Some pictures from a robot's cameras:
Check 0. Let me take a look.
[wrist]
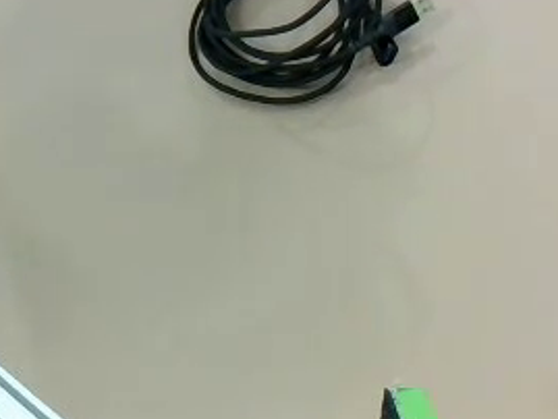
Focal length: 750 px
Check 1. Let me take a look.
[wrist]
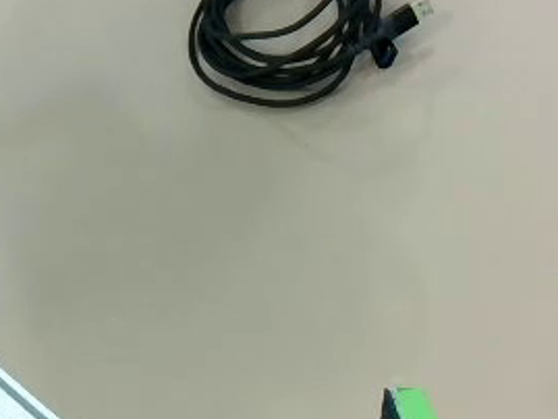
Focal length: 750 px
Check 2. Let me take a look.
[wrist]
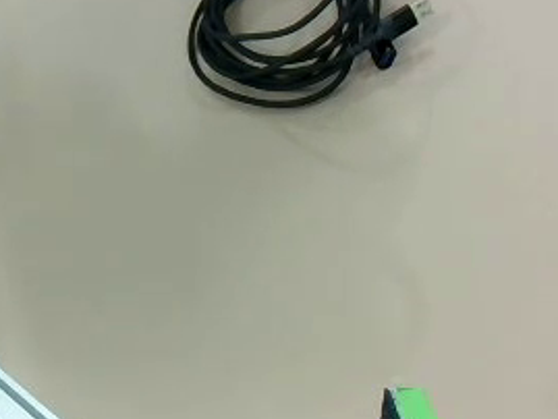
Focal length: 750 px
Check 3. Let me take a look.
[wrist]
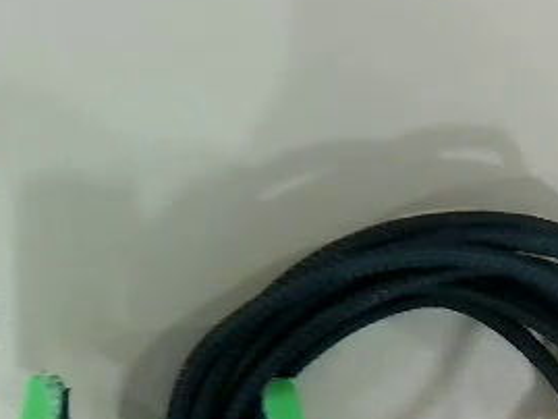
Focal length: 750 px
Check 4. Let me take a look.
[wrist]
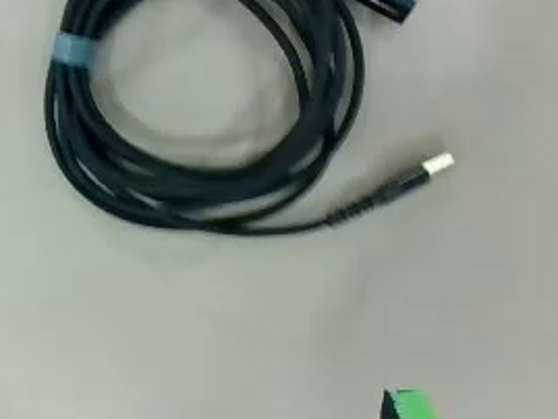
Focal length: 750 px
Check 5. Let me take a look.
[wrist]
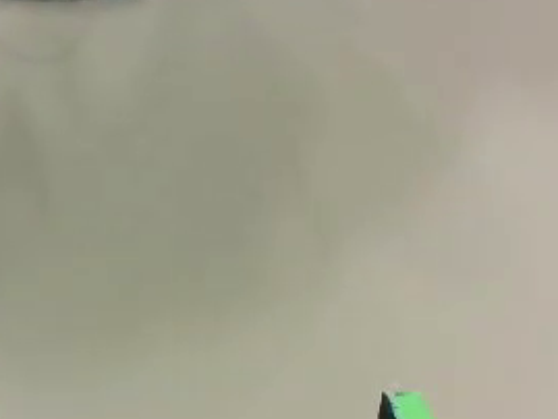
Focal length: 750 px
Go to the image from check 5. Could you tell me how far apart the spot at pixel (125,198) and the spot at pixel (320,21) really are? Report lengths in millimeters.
198
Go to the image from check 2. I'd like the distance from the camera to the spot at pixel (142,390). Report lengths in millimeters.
440
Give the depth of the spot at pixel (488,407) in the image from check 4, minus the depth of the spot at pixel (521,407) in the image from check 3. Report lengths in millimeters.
177
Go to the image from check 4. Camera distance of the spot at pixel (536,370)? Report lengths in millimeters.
344
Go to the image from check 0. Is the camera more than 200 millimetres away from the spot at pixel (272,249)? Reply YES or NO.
YES.
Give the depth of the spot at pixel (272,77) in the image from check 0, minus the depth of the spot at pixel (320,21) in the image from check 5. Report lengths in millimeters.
-73
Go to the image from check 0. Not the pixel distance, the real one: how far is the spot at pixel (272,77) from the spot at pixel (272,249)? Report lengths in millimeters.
111
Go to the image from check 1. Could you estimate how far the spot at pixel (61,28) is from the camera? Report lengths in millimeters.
552
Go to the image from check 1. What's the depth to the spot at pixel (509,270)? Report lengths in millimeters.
415
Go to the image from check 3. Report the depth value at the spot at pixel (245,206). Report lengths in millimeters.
151
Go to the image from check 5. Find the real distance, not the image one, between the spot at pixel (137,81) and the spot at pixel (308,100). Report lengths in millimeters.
120
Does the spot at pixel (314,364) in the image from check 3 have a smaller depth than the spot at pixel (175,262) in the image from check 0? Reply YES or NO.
YES.
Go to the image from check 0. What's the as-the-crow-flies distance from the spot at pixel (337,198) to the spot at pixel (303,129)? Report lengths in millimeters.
51
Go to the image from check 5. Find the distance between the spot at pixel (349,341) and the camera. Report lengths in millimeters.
460
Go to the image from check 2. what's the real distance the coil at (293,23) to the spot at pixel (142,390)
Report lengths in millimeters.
255
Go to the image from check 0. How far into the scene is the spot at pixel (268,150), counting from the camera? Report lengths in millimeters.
473
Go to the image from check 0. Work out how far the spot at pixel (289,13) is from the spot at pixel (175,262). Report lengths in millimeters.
186
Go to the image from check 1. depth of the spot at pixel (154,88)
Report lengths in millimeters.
511
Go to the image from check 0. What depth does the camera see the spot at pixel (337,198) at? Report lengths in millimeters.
452
